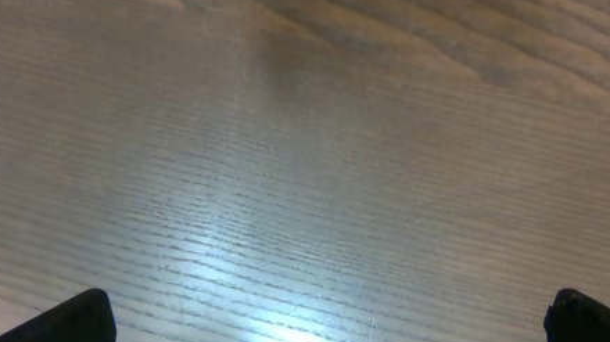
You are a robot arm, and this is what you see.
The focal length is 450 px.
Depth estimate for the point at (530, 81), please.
The depth is 23.8 cm.
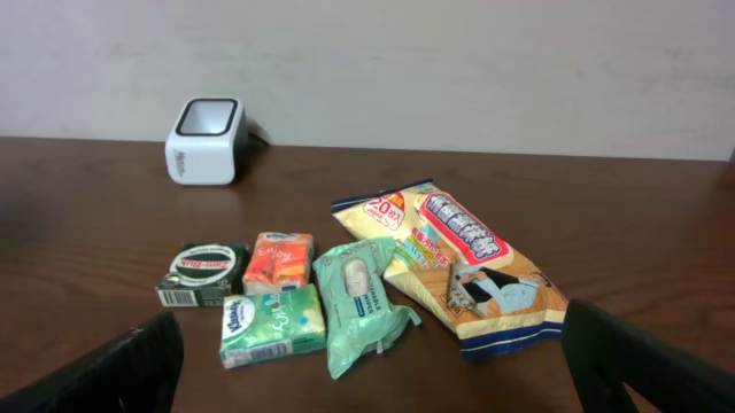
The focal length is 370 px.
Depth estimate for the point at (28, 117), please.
The depth is 62.1 cm.
